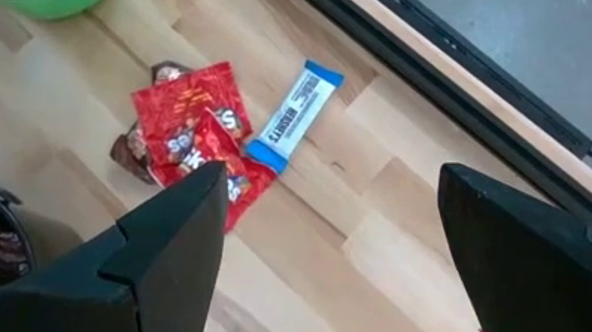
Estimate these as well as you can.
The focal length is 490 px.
Query: As a diptych made by cutting this image in two, which panel omits the red candy seen at 172,103, right or left?
(A) right
(B) left
Result: A
Query: Which vertical rule-of-thirds line is the red candy seen at 172,103 farther from: right or left?
(A) right
(B) left
Result: A
